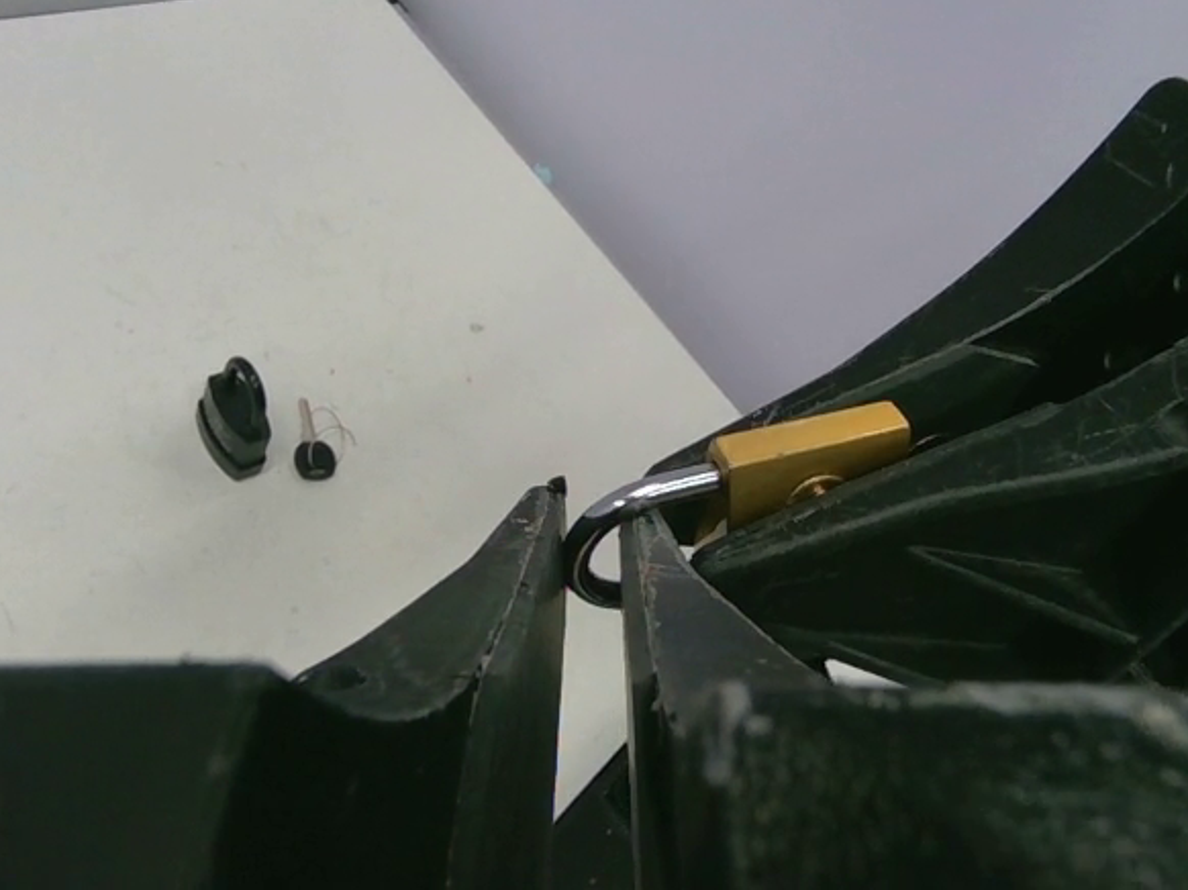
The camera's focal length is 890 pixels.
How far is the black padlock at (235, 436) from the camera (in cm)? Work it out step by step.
Actual size ≈ 7.3 cm
Edges: (224, 367), (242, 478)
Size in the image = √((242 - 224)² + (478 - 367)²) = 112 px
Distance from the camera = focal length · actual size / size in the image = 890 · 7.3 / 112 = 58.0 cm
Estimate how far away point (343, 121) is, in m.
0.769
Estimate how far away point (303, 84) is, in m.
0.766
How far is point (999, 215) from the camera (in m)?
0.679
